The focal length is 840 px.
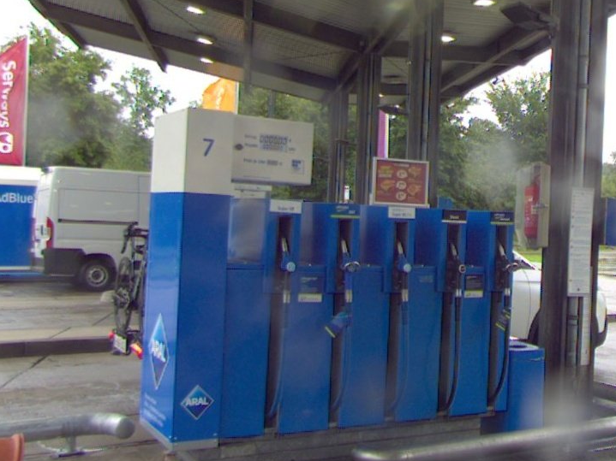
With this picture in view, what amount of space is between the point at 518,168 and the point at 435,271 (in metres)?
1.41

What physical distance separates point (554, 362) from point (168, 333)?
308cm

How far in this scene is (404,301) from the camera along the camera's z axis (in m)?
5.34

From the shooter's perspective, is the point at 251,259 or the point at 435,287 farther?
the point at 435,287

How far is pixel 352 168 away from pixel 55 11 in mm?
8211

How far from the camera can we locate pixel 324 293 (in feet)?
17.1

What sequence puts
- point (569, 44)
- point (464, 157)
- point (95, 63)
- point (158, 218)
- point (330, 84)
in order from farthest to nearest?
1. point (464, 157)
2. point (95, 63)
3. point (330, 84)
4. point (569, 44)
5. point (158, 218)

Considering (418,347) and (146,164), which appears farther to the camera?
(418,347)

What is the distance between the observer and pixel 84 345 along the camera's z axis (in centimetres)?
959

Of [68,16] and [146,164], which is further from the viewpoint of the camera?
[68,16]

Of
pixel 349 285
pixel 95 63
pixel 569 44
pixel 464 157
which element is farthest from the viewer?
pixel 464 157

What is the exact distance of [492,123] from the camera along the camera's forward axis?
64.5 metres

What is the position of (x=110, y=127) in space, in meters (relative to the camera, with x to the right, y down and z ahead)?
(-10.03, -5.14, 45.64)

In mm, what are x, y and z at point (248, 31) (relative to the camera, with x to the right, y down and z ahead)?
(-1352, -4486, 20082)

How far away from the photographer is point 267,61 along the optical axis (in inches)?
899

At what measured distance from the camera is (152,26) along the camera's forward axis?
2153 centimetres

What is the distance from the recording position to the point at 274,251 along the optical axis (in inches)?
192

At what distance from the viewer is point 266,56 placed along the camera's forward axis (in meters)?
22.8

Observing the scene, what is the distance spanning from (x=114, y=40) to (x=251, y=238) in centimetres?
2134

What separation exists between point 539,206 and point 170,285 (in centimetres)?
290

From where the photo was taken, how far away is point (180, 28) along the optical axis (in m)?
21.3

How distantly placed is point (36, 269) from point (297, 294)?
16.0 meters

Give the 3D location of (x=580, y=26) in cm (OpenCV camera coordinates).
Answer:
(206, -149, 616)
